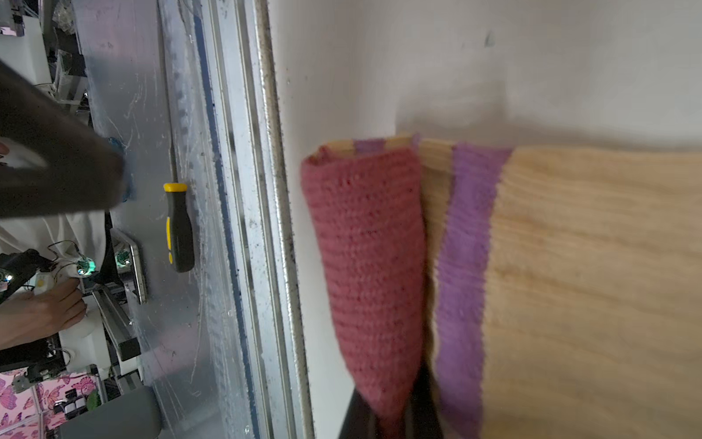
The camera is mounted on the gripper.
point-to-point distance the surface at [119, 343]–the surface at [175, 294] (mm): 336
distance from the surface at [255, 272] to the surface at [64, 116] (mm): 116
3D dist the surface at [237, 374] to the surface at [366, 25] (mm): 225
the surface at [366, 25] range from camera (mm): 93
the surface at [237, 374] camera depth (mm): 226
depth of the surface at [64, 116] (mm): 80
the surface at [255, 272]/the surface at [119, 343] closer to camera: surface at [255, 272]
